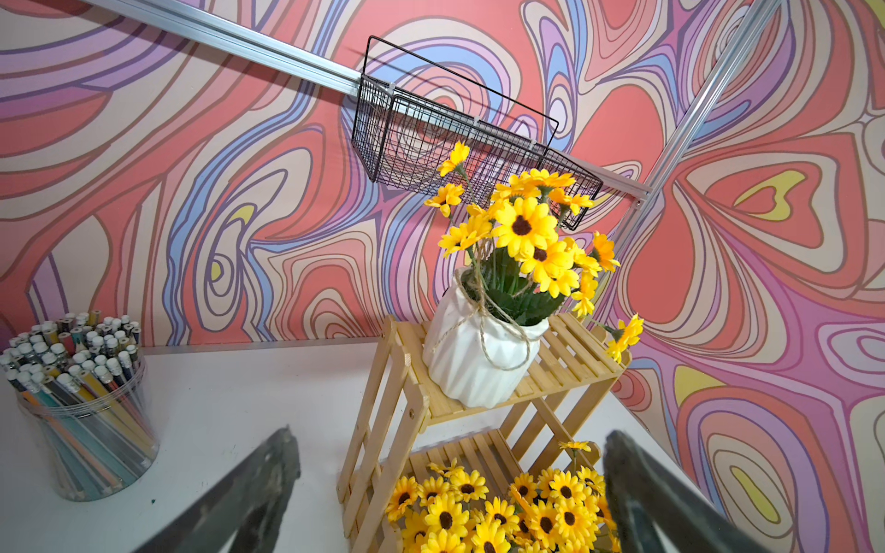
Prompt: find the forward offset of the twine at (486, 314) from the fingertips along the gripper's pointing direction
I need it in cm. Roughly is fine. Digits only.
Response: 12

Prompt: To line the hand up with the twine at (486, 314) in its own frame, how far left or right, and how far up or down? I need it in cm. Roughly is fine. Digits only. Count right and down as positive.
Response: [+3, +4]

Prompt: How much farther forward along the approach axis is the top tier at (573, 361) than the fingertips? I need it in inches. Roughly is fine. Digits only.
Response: 8

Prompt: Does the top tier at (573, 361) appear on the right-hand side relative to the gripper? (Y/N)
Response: Y.

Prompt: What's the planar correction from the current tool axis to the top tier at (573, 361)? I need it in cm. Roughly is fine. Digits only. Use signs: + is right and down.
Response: [+15, +16]

